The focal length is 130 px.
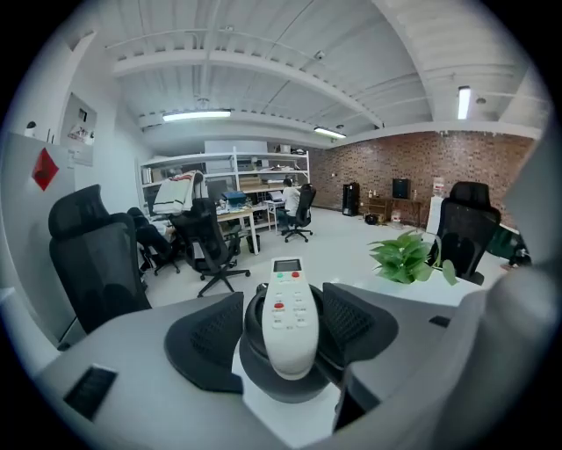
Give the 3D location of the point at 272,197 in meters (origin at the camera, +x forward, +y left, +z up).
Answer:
(2.919, 0.229, 0.570)

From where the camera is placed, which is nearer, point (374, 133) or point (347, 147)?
point (374, 133)

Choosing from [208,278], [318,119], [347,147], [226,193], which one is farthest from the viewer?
[347,147]

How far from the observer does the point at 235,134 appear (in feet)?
9.319

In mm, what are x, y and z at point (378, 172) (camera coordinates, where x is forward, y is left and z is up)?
(3319, -2864, 1497)

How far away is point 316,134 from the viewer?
3983 millimetres

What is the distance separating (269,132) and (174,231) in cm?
330.0

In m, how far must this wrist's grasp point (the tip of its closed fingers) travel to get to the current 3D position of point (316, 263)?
1.843

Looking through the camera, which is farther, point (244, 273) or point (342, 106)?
point (342, 106)

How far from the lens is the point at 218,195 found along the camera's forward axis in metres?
2.185

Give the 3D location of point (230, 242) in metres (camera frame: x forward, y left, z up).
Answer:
(1.336, 0.552, -0.205)

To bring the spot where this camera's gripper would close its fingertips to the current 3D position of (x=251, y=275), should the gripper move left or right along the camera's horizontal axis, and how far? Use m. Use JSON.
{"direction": "left", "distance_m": 0.410}

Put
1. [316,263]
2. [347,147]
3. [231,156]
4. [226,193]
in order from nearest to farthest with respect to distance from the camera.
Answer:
[316,263], [226,193], [231,156], [347,147]

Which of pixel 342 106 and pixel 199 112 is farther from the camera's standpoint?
pixel 342 106

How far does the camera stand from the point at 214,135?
2.673 metres

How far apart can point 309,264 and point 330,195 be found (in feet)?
13.126

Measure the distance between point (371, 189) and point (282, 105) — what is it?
3421mm

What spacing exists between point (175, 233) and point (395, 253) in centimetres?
243.6

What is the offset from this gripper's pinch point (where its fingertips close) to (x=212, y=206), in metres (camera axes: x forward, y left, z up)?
(0.862, 0.568, 0.185)

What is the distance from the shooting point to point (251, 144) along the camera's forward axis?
14.356 feet

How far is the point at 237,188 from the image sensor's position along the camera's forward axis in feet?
8.748

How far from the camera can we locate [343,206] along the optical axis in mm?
4355

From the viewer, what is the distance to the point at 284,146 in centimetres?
295.6

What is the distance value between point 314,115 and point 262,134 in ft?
4.827

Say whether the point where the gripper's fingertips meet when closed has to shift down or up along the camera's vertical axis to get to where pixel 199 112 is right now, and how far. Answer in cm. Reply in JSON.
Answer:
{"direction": "up", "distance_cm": 185.1}

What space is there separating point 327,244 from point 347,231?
884mm

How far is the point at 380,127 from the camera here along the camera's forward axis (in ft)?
9.075
